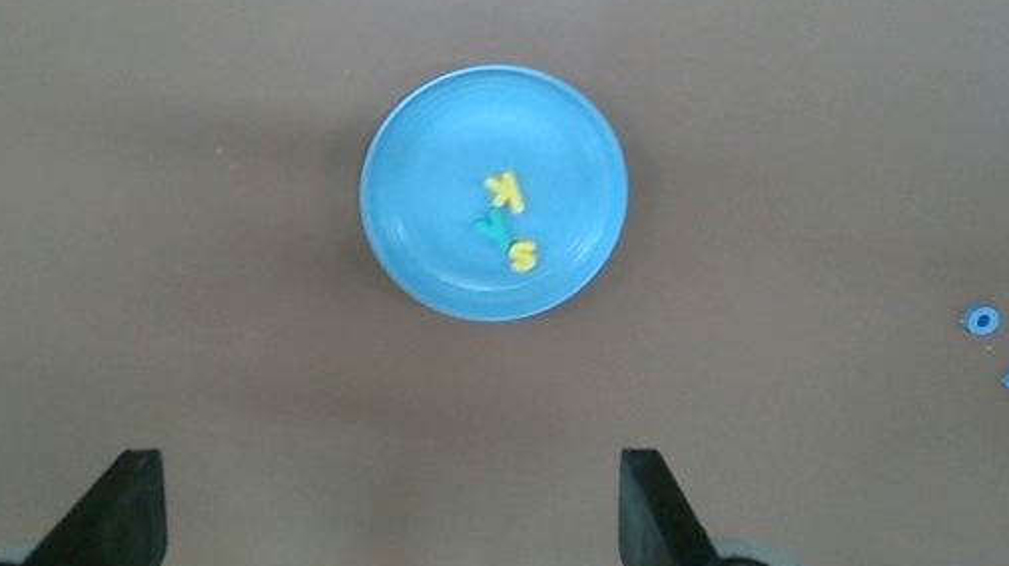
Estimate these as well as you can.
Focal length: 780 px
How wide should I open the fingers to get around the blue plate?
About 19.8 centimetres.
